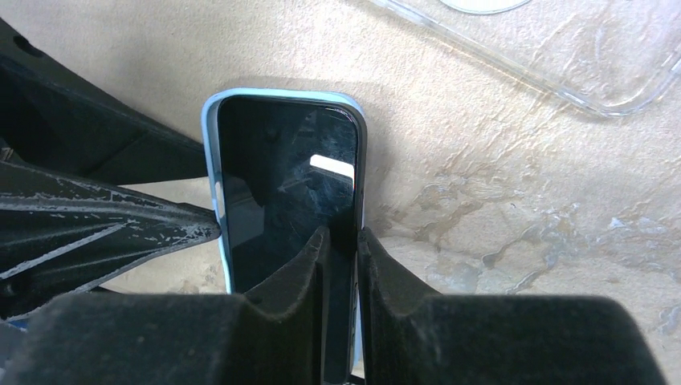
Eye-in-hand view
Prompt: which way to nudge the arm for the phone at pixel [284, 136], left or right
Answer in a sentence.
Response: Relative to the gripper, the phone at pixel [284, 136] is on the left.

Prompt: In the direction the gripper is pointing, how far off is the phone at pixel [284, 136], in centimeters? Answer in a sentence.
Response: Moving straight along its axis, the tool tip reaches the level of the phone at pixel [284, 136] after 3.1 centimeters.

